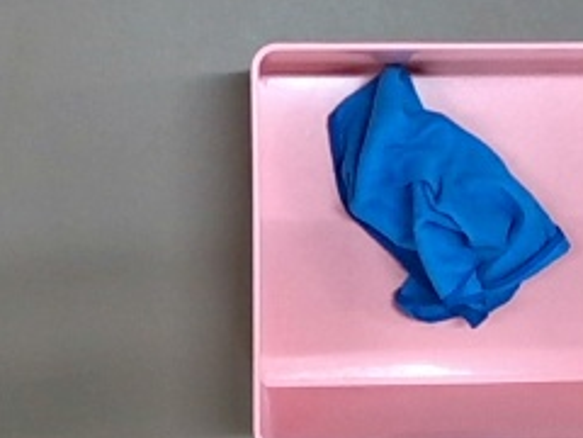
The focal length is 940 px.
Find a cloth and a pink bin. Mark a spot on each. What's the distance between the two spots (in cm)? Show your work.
Cloth: pixel (438, 195), depth ~ 59.7 cm
Pink bin: pixel (518, 417), depth ~ 60.8 cm
Offset in the image plane ~ 15.4 cm
Depth offset = 60.8 - 59.7 = 1.1 cm
Total distance = sqrt(offset in the image plane**2 + depth offset**2) = sqrt(15.4**2 + 1.1**2) = 15.4 cm
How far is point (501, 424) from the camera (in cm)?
59.6
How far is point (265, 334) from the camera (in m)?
0.657
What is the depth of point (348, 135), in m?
0.620
